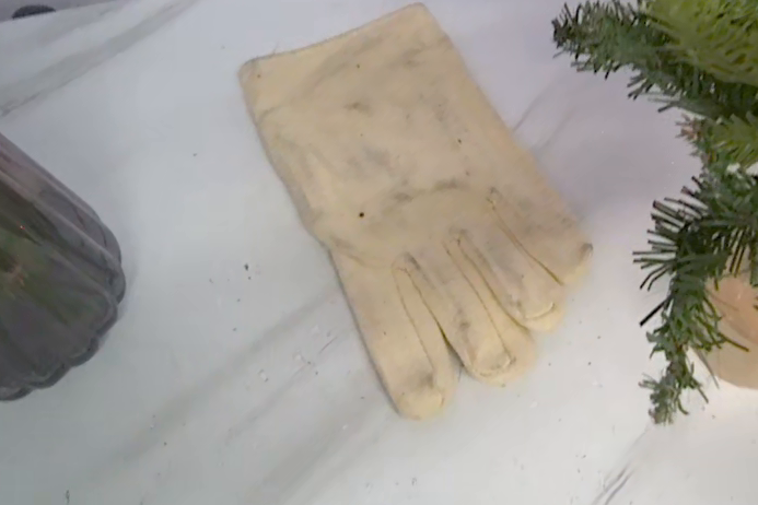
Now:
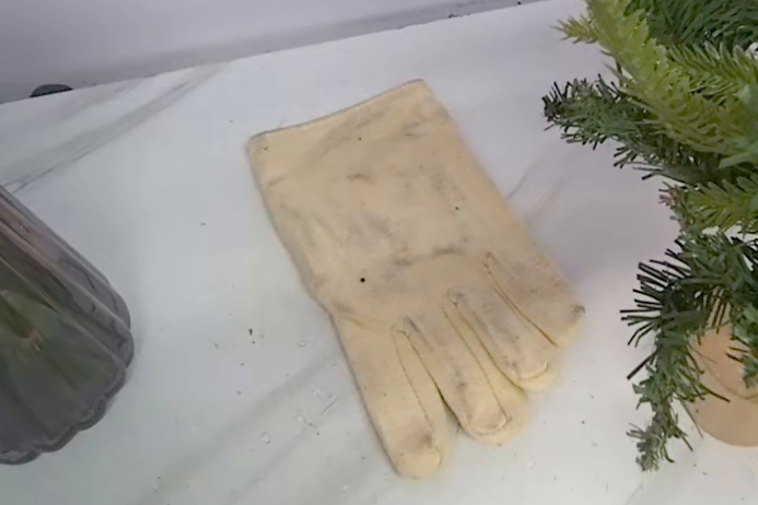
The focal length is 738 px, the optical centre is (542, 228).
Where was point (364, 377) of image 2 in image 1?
[364, 315]
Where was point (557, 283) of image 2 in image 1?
[564, 220]
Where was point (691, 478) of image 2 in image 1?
[701, 423]
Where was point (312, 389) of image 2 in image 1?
[310, 327]
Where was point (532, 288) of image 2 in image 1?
[537, 224]
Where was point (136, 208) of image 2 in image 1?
[124, 137]
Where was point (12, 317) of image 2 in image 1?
out of view
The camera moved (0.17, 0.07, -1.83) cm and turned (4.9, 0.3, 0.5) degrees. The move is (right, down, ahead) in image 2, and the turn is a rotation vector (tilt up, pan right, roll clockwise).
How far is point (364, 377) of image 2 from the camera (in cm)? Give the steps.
Match in image 1: (364, 315)
Lens distortion: small, but non-square pixels can throw off triangulation
Depth ≈ 40.5 cm
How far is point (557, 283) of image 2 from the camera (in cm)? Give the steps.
Match in image 1: (564, 220)
Lens distortion: small
With the camera's turn undone = (564, 220) rotated by (-4.9, -0.3, -0.5) degrees = (560, 283)
Disparity in x = 560 - 557 = 3 px, too small to triangulate
Depth ≈ 44.1 cm
